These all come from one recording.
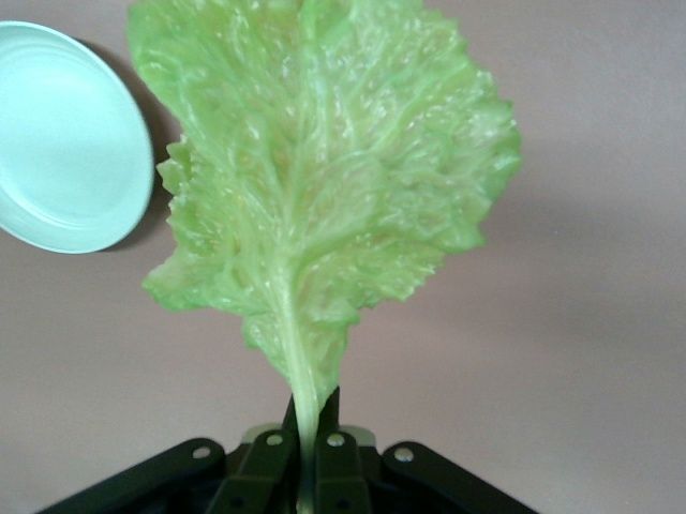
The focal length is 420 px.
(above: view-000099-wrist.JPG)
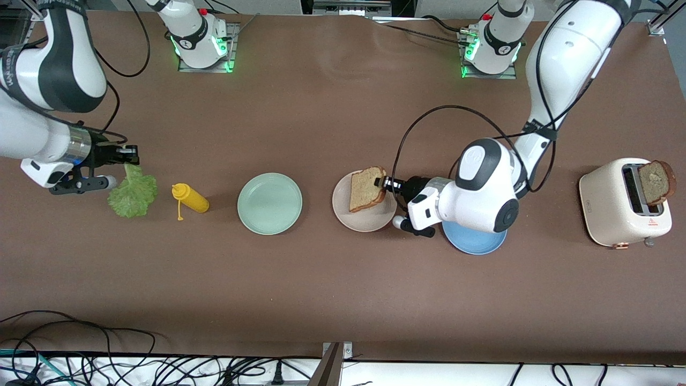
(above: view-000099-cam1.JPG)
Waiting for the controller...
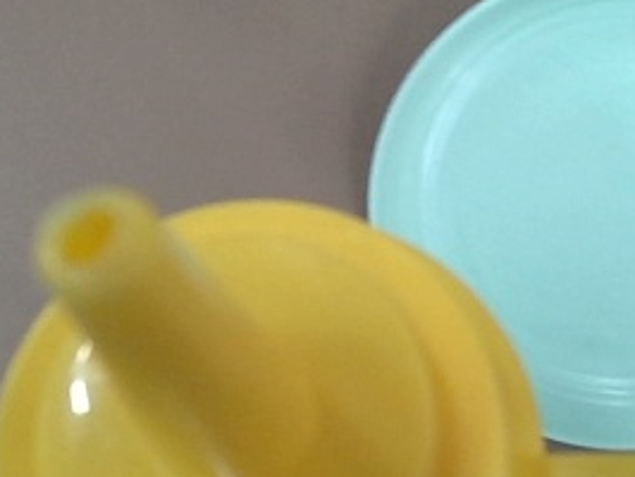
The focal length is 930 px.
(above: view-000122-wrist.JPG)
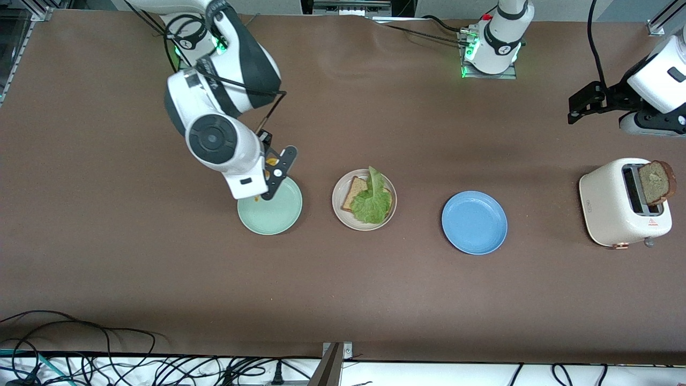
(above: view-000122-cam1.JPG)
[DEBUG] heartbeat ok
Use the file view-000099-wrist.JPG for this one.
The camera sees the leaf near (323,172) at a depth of 11.7 cm.
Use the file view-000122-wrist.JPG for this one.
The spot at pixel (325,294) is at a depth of 10.0 cm.
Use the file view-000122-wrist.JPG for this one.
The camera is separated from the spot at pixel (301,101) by 41.0 cm.
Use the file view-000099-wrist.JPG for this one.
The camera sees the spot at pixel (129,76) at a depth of 36.4 cm.
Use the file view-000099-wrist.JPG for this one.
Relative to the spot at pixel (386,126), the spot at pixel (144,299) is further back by 32.8 cm.
